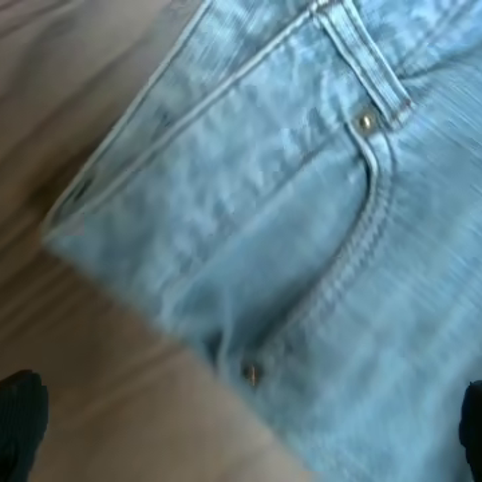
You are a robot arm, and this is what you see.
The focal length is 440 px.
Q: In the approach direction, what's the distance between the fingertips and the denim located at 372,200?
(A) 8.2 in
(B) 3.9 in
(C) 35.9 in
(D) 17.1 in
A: B
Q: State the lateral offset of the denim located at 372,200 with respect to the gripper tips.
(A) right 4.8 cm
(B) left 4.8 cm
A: A
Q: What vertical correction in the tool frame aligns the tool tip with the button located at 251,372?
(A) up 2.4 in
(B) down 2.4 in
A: B
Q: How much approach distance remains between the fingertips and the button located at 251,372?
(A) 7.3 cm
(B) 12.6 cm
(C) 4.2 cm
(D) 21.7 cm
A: A
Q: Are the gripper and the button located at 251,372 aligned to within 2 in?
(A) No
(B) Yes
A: A
